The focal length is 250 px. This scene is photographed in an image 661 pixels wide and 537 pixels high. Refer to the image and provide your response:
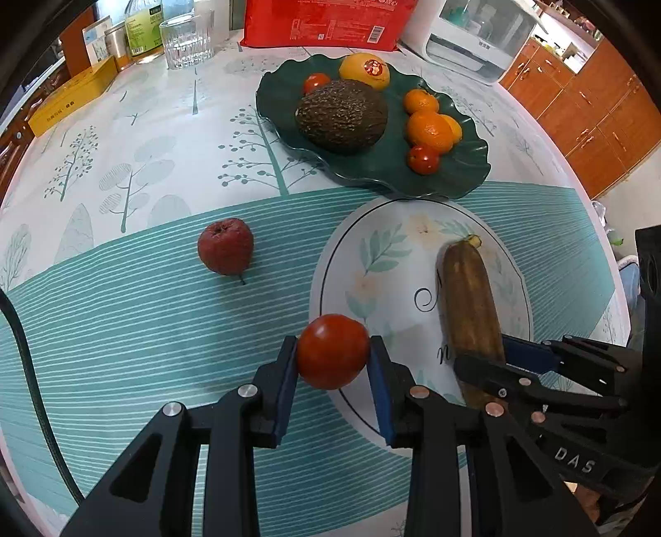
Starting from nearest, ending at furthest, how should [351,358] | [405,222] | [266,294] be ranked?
[351,358]
[266,294]
[405,222]

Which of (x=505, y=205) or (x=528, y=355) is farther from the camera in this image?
(x=505, y=205)

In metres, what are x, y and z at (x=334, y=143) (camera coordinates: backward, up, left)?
(-0.166, 0.099, -0.004)

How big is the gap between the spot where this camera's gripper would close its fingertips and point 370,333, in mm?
34

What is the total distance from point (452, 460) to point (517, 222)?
0.272 m

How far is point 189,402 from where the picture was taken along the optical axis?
0.119m

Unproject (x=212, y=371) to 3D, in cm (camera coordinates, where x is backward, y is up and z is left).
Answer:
(-12.9, -5.3, 6.7)

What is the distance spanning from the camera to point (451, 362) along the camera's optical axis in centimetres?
15.6

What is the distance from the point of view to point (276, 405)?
0.244ft

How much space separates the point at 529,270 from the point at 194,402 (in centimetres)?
30.5

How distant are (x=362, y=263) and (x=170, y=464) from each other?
15.2 cm

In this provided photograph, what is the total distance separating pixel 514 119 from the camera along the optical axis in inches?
13.65

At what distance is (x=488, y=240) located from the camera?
20.0 centimetres

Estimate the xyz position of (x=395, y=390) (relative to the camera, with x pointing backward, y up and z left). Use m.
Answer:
(-0.081, -0.039, -0.023)

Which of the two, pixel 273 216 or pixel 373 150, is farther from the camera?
pixel 373 150

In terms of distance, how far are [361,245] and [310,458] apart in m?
0.141

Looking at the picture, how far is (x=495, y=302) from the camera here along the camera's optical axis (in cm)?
17.9

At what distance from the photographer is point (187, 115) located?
7.45 inches

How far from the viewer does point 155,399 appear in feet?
0.375

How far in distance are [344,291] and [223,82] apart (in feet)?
0.937

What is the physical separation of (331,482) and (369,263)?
0.475ft

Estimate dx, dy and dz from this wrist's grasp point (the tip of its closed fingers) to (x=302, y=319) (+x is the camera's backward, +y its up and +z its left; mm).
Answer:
(-18, 12, 16)

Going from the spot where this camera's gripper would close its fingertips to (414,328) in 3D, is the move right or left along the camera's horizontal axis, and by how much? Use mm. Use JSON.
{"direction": "right", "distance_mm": 57}

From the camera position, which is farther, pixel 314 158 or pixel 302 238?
pixel 314 158

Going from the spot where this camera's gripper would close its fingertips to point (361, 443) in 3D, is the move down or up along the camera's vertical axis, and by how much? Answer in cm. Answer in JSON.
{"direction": "down", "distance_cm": 6.3}

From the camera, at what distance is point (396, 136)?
212 mm

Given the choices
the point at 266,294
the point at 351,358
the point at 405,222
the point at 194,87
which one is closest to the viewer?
the point at 351,358
